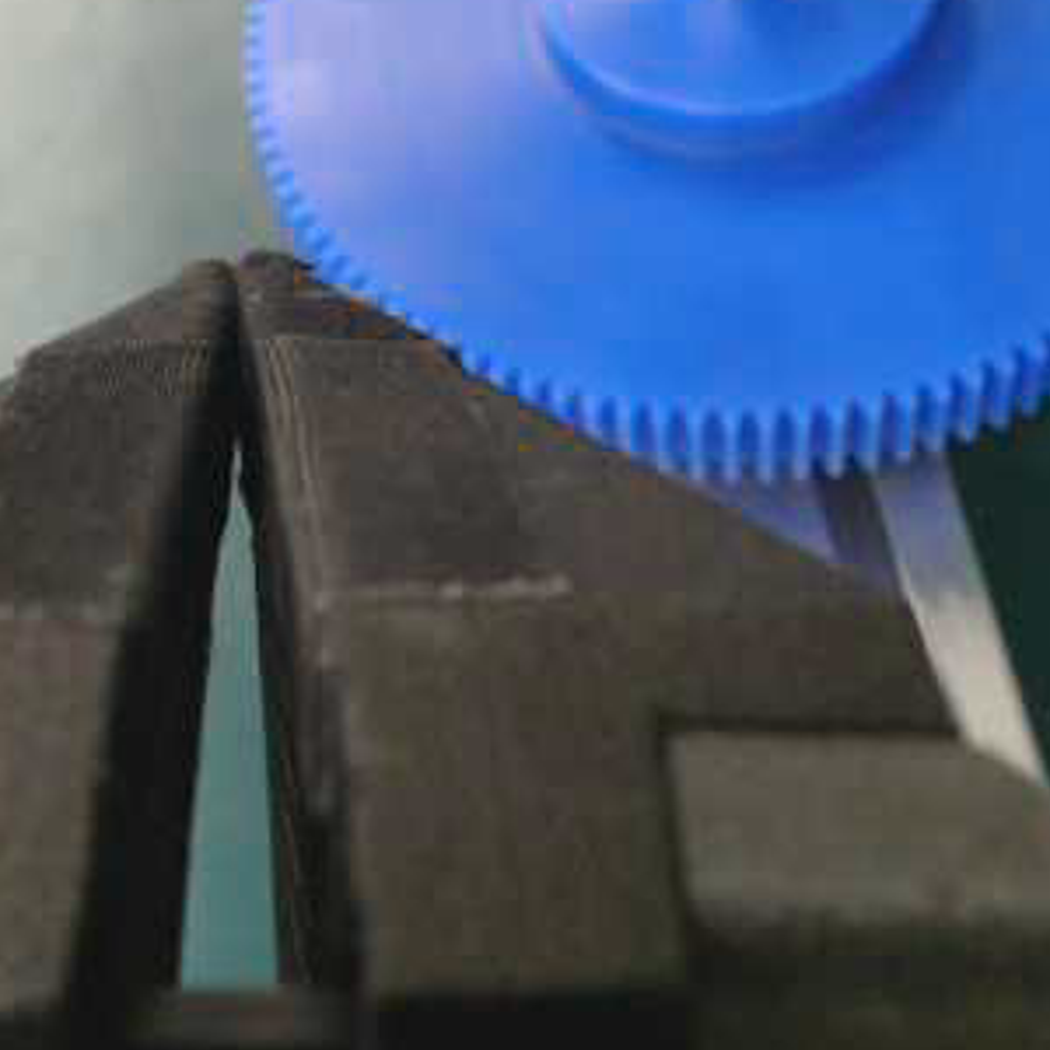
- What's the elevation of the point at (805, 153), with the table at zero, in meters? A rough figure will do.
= 0.05
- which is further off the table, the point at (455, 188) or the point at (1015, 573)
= point at (455, 188)
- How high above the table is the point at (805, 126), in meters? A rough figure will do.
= 0.05
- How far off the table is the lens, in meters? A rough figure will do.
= 0.31
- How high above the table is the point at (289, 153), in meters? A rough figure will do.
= 0.05
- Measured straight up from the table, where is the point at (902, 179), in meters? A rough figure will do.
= 0.05
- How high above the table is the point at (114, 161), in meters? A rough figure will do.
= 0.00
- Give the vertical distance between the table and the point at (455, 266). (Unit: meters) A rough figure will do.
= 0.05
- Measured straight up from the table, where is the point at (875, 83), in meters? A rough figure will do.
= 0.06
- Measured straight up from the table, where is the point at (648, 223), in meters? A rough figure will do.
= 0.05
